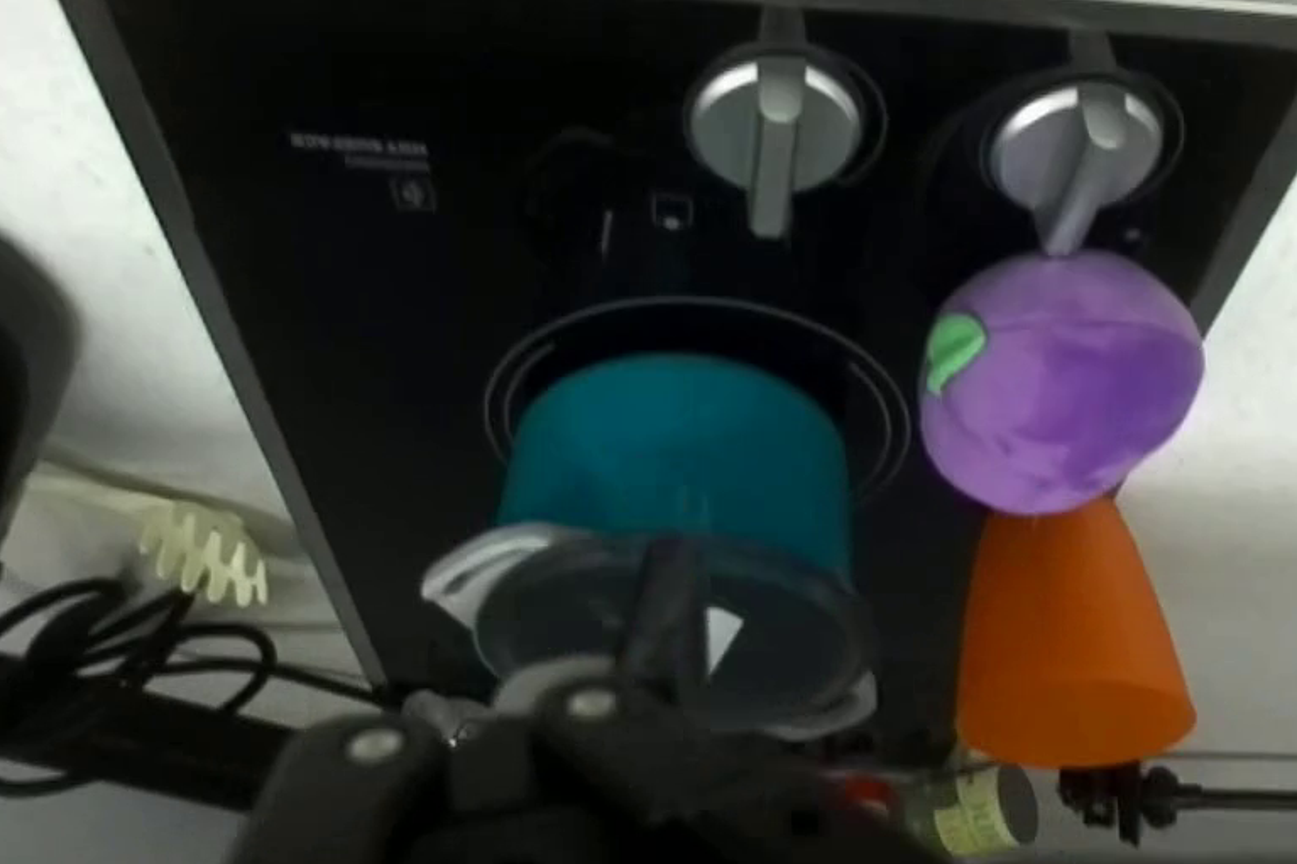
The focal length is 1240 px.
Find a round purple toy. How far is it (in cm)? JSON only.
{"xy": [1061, 384], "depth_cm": 30.2}
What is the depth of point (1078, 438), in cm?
30.8
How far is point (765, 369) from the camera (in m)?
0.390
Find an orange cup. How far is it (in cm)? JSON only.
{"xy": [1069, 638], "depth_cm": 39.1}
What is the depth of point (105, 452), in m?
0.443
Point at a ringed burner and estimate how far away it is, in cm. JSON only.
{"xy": [699, 325], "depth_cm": 37.4}
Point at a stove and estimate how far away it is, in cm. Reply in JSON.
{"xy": [286, 234], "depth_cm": 34.8}
